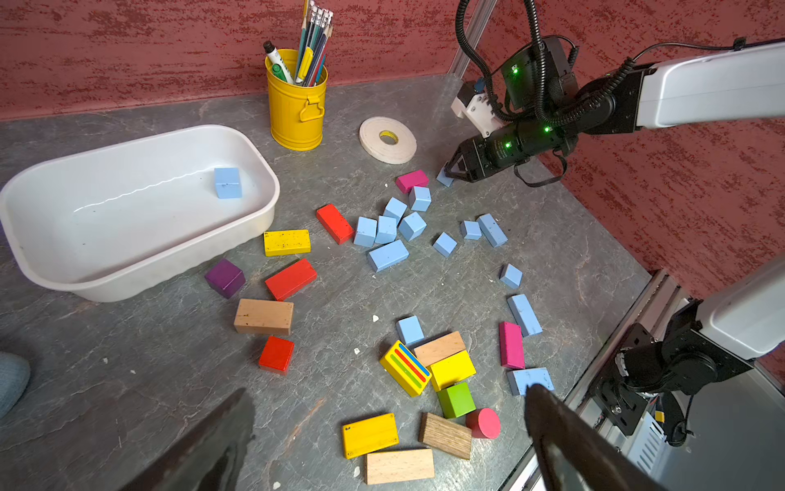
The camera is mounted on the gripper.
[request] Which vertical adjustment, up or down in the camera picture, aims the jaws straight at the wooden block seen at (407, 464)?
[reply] down
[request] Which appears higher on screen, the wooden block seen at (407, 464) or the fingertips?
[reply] the fingertips
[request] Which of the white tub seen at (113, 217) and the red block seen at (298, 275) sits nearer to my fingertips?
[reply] red block
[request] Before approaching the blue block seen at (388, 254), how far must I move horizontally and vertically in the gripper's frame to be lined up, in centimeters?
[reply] 0.1 left, then 11.7 down
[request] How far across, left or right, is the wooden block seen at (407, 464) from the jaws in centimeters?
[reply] 2.0 right
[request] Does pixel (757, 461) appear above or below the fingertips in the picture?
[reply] below
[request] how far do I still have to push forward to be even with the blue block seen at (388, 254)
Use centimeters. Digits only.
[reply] 30.7
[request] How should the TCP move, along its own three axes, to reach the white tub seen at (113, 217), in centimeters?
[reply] 35.2 left, then 4.3 down, then 26.5 forward
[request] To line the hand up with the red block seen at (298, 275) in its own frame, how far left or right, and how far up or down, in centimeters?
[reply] 12.0 left, then 11.3 down
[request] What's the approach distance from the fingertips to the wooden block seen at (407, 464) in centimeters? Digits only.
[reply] 10.1
